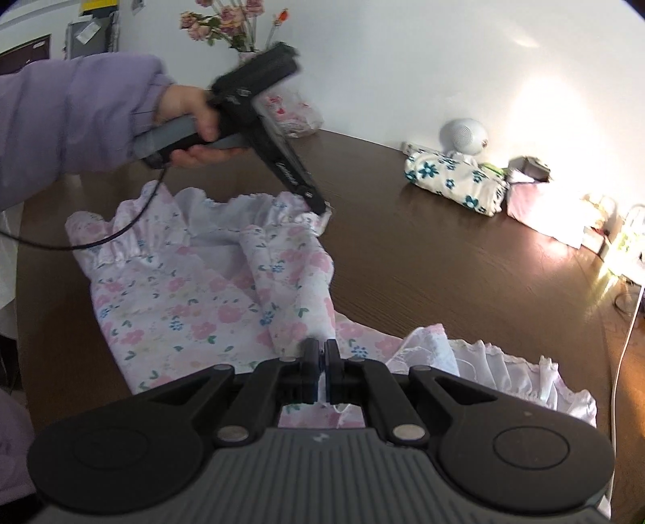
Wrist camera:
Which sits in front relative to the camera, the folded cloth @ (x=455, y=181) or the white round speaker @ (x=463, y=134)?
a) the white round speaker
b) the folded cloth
b) the folded cloth
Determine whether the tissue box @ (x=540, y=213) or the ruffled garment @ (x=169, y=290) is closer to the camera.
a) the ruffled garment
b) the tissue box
a) the ruffled garment
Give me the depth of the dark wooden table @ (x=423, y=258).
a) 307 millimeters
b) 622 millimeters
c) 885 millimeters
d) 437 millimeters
a) 307 millimeters
